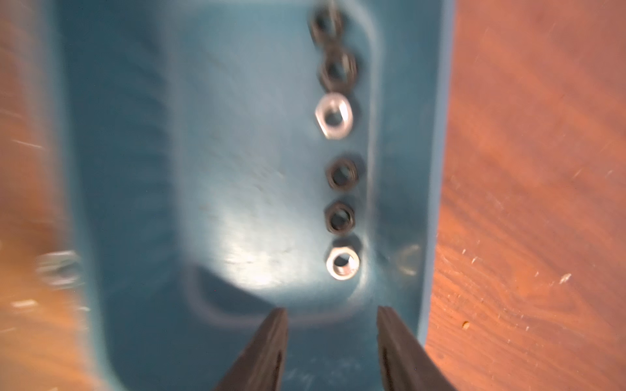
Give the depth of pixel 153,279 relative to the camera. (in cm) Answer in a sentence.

Measured from the camera, pixel 153,279 is 13.9 cm away.

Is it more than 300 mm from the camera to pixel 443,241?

nope

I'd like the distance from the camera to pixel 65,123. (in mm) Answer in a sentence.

The camera is separated from pixel 65,123 by 94 mm.

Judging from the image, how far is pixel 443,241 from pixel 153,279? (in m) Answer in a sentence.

Measured in 3D, the distance from pixel 443,241 to pixel 153,279 is 0.218 m.

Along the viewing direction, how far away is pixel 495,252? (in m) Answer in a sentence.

Looking through the camera, pixel 495,252 is about 0.196 m away.

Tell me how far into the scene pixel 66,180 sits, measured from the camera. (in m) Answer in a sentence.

Pixel 66,180 is at a depth of 0.096 m.

